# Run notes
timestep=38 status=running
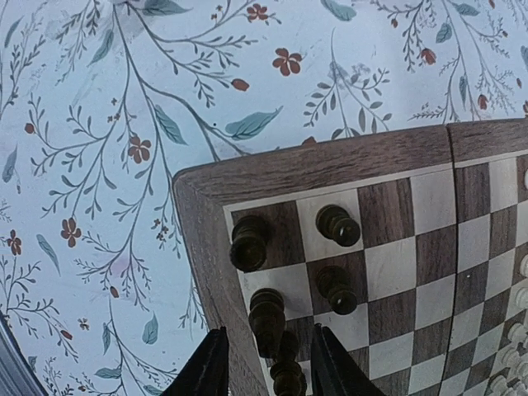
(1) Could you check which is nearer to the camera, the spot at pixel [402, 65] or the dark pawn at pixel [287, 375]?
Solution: The dark pawn at pixel [287, 375]
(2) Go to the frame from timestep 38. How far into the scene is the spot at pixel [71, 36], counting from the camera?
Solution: 0.135 metres
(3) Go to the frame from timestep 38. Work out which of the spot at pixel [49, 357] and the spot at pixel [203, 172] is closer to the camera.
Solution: The spot at pixel [203, 172]
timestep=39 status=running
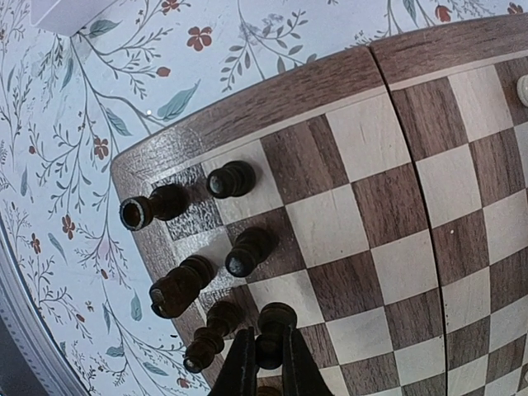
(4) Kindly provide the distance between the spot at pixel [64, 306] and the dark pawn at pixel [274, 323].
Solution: 0.225 metres
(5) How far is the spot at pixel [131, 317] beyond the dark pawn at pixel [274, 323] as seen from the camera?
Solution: 0.087 metres
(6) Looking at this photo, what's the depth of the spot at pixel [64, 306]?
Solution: 0.201 metres
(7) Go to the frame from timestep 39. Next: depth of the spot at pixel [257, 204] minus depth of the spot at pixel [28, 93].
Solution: -0.052 metres
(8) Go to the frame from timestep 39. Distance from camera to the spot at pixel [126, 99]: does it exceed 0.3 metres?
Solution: No
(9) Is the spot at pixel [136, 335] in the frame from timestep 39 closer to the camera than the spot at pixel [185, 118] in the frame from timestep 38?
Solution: No
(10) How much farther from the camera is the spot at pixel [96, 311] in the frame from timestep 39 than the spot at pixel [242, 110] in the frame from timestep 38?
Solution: 0.045 metres
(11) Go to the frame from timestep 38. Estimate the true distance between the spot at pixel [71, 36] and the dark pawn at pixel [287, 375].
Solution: 0.233 metres
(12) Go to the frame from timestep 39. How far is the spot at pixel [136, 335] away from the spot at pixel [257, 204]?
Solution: 0.155 metres
